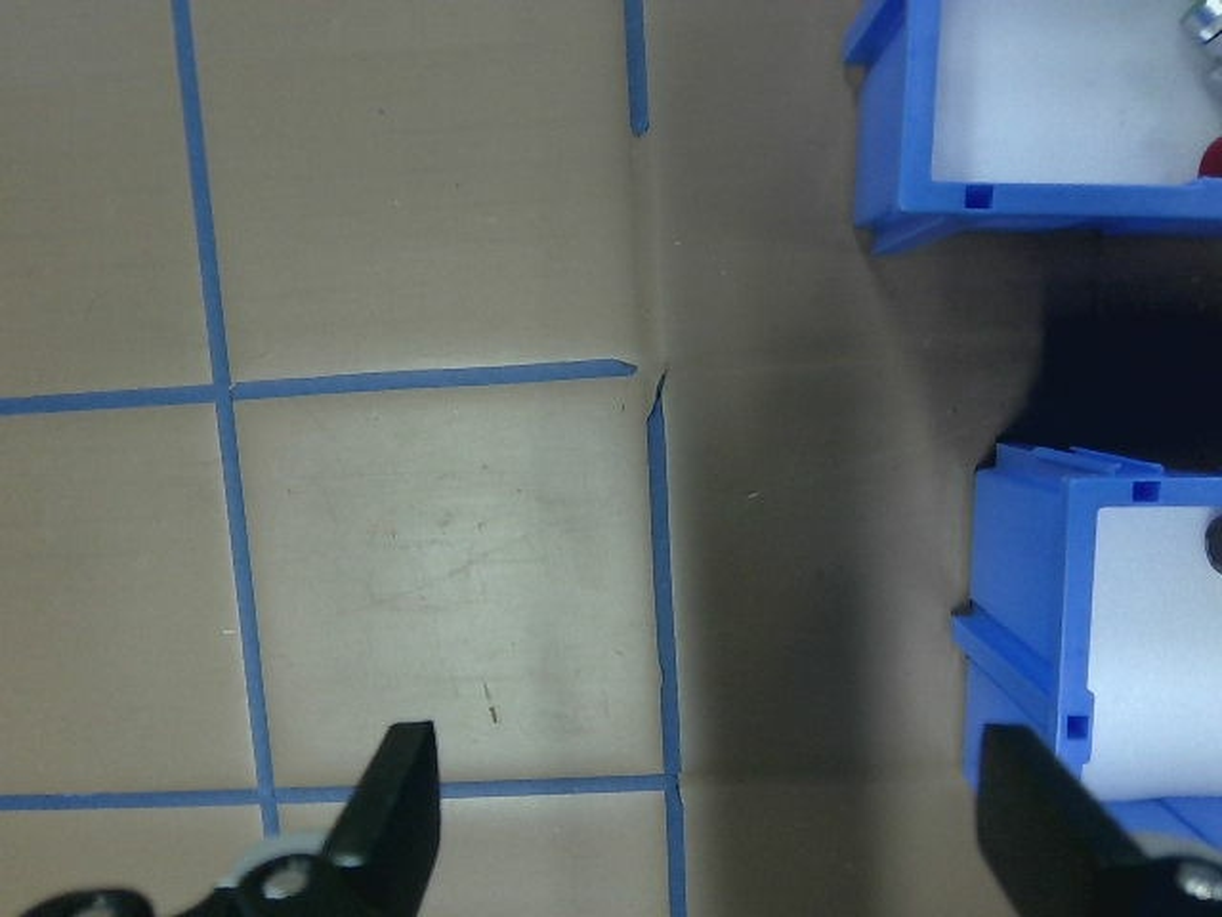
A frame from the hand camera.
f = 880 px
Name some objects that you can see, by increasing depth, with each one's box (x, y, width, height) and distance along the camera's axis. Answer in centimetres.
- blue plastic bin: [844, 0, 378, 252]; 33.4 cm
- blue plastic bin: [953, 445, 269, 403]; 41.3 cm

